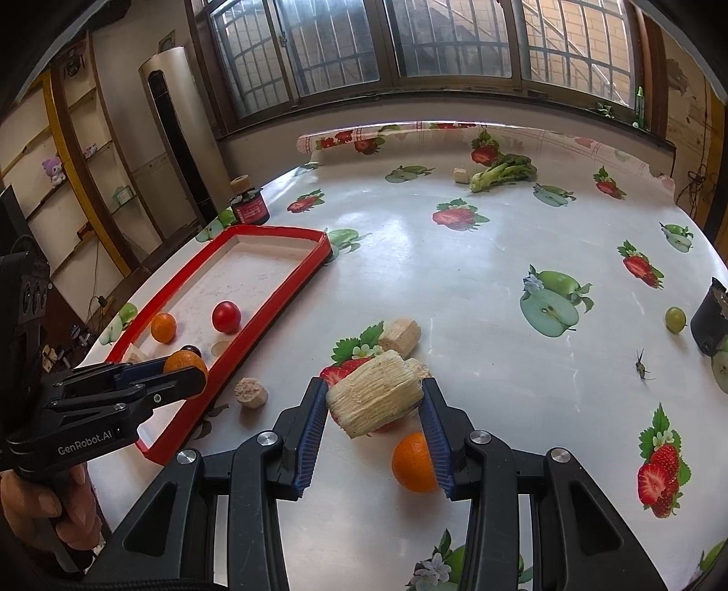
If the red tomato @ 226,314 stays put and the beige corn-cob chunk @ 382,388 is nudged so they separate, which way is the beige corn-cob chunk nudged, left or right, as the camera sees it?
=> right
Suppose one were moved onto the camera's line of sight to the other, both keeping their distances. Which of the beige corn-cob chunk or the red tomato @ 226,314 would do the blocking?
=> the beige corn-cob chunk
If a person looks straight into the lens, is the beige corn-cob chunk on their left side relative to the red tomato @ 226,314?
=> yes
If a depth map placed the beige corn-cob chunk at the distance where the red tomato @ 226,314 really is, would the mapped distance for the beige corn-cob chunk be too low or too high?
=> too high
